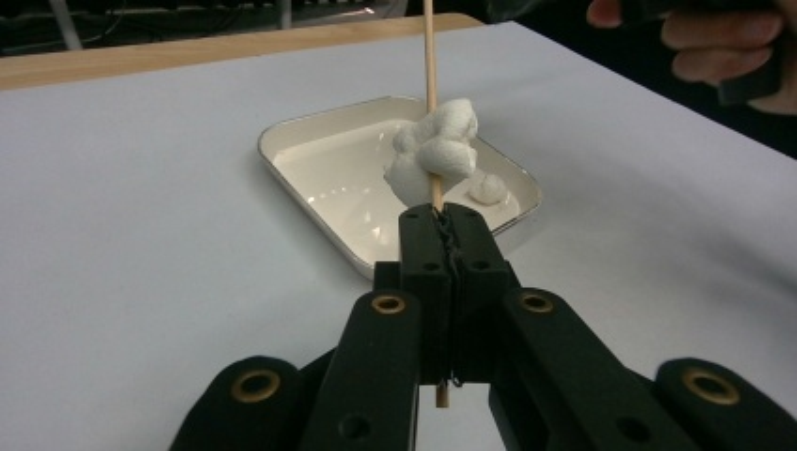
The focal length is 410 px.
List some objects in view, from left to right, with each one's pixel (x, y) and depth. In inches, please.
1. white metal tray: [333, 164]; 11.2 in
2. white marshmallow: [487, 188]; 11.1 in

